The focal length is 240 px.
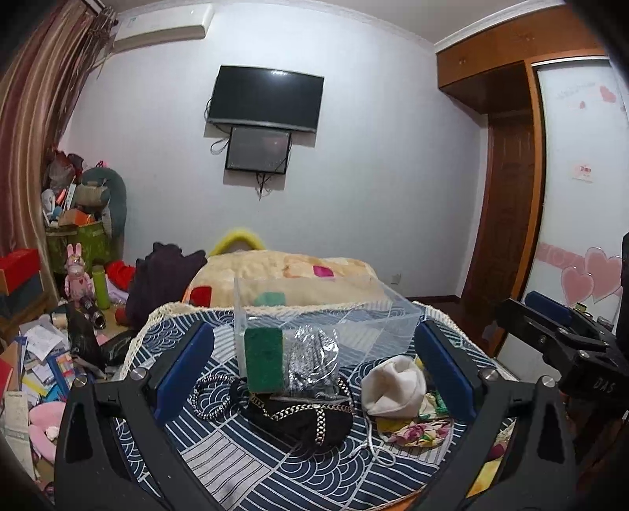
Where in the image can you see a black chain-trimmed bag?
(303, 419)

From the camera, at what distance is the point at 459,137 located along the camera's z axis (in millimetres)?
1794

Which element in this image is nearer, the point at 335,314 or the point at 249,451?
the point at 249,451

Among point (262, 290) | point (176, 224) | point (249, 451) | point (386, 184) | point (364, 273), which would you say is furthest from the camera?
point (386, 184)

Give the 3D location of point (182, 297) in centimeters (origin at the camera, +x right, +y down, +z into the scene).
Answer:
(-41.9, 13.7, 67.3)

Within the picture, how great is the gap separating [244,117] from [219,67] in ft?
1.62

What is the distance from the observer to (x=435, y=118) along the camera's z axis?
1687 mm

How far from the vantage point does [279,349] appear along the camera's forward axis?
209mm

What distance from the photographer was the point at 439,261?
2095 millimetres

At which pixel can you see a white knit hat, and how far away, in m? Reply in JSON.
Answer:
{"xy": [393, 387], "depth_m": 0.193}

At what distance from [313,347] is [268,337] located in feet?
0.17

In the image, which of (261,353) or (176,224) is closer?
(261,353)

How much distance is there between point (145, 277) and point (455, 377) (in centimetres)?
86.1

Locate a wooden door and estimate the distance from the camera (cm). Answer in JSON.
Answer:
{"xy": [507, 220], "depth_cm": 164.9}

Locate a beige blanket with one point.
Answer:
[283,275]

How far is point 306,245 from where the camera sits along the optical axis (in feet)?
5.68

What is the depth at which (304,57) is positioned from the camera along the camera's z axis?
132.7 cm

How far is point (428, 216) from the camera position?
1.92m

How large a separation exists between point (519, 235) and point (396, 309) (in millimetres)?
1990

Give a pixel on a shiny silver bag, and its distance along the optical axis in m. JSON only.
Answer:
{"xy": [313, 364], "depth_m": 0.222}

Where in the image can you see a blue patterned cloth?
[236,464]

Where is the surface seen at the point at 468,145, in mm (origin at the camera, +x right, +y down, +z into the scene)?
(1508, -1067, 1844)

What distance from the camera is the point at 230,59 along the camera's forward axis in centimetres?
121.3
